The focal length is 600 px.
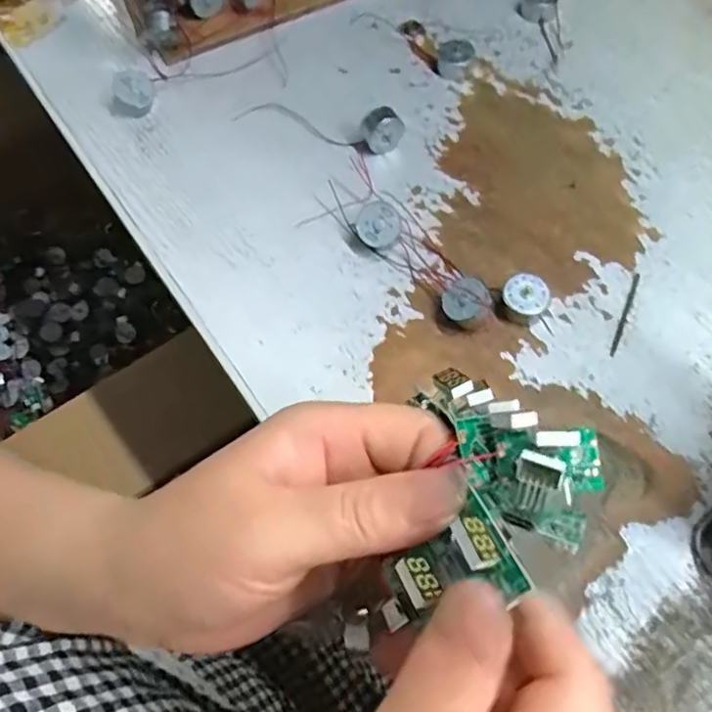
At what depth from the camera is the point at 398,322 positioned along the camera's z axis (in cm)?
31.3

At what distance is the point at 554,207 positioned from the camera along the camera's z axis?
1.109ft

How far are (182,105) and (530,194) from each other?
8.87 inches

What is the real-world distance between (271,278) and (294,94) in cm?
14.5

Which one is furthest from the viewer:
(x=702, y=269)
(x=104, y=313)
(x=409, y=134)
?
(x=104, y=313)

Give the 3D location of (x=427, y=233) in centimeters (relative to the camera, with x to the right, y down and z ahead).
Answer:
(4.0, -6.9, 33.7)

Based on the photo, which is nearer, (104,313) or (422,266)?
(422,266)

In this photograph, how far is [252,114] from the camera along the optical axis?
0.38 meters

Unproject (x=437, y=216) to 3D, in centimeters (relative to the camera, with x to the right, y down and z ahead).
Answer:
(4.7, -8.0, 34.3)

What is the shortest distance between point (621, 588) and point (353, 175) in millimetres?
252

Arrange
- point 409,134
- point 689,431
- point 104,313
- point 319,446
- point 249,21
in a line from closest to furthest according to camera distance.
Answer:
point 319,446
point 689,431
point 409,134
point 249,21
point 104,313

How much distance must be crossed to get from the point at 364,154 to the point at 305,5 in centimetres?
14.3

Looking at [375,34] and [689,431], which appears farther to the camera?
[375,34]

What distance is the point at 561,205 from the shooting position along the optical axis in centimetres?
33.9

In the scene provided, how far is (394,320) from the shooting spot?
314 millimetres

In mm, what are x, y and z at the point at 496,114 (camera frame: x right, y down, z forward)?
(89, -152, 378)

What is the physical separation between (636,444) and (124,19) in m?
0.45

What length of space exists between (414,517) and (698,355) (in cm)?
20.9

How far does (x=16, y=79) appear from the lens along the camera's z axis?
27.92 inches

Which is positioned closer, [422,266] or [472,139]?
[422,266]

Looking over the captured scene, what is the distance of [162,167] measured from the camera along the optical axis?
14.27 inches

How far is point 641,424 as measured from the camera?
0.28 meters

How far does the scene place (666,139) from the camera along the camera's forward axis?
35.7 centimetres
